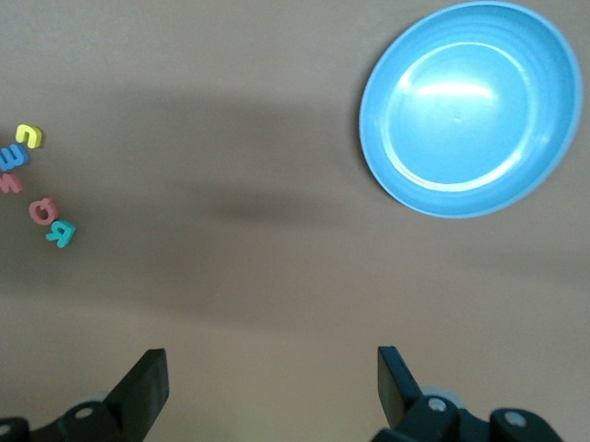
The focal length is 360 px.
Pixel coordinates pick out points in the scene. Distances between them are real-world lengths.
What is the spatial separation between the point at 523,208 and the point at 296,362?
0.340 m

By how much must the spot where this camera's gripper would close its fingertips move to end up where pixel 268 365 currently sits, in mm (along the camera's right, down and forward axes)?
(-29, 140, 333)

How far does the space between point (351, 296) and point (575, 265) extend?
255 millimetres

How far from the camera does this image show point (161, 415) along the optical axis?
0.555 meters

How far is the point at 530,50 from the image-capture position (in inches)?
12.96

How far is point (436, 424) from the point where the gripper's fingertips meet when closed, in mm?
84

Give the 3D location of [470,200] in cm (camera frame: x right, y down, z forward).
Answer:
(18.3, -2.3, 37.5)

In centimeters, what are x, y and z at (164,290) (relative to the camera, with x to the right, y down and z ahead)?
(-17.7, 9.1, 47.4)

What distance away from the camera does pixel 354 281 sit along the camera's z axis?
0.438 m

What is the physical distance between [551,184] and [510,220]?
54mm

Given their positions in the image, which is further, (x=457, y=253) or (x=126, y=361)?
(x=126, y=361)

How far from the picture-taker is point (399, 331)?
1.491 ft

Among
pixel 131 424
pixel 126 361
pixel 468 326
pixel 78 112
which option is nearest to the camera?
pixel 131 424

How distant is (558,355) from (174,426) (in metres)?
0.556

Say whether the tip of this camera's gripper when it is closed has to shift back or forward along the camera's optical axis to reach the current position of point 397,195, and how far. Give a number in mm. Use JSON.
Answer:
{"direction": "forward", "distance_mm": 214}

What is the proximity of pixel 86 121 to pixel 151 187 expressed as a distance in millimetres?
103

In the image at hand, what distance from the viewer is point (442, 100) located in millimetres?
357

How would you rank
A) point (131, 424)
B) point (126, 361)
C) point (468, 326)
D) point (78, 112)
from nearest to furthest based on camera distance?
point (131, 424), point (78, 112), point (468, 326), point (126, 361)

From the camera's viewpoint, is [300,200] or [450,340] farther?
[450,340]

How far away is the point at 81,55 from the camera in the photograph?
0.384m

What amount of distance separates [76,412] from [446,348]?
44.9 centimetres

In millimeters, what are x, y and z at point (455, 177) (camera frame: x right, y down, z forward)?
(170, -48, 380)

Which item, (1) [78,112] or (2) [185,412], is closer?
(1) [78,112]

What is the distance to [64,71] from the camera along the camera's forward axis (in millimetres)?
392

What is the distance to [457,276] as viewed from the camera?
16.57 inches

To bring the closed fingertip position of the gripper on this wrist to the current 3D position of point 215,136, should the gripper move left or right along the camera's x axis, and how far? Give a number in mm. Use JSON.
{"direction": "left", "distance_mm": 81}

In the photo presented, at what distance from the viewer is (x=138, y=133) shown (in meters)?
0.406
